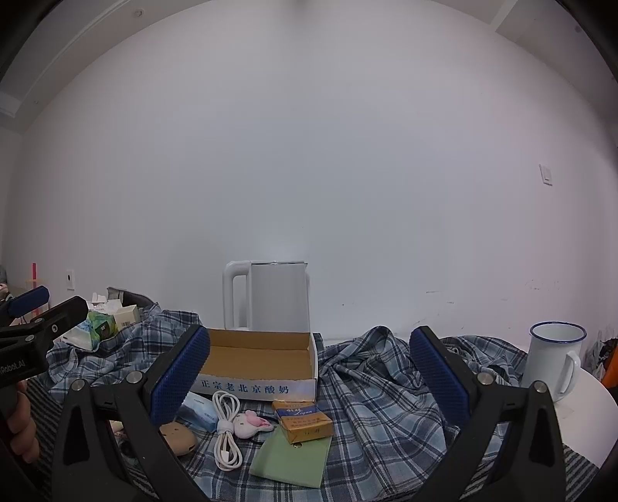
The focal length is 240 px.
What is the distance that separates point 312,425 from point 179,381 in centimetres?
20.3

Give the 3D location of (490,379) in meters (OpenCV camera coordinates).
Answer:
(0.064, 0.043, 0.056)

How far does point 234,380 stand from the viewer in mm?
276

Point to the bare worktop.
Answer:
[587,421]

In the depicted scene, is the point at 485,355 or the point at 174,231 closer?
the point at 485,355

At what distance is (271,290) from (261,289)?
2.2 cm

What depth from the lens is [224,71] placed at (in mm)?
612

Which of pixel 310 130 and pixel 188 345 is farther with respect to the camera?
pixel 310 130

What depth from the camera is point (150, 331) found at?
0.405 m

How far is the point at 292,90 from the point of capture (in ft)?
1.990

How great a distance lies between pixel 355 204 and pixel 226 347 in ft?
1.526

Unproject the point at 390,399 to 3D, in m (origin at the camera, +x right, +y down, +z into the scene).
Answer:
(0.122, 0.209, 0.292)

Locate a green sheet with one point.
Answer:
(292,459)

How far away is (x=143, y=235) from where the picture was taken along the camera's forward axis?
0.623 m

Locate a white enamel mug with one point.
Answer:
(552, 359)

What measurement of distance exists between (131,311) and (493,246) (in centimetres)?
104.1

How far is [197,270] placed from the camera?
618 mm

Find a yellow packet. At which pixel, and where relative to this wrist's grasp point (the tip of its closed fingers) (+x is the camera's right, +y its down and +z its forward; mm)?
(304, 421), offset (-5, 150, 95)

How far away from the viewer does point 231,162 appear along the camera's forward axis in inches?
24.15

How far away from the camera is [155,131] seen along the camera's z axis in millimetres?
622

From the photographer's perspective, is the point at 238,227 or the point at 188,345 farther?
the point at 238,227
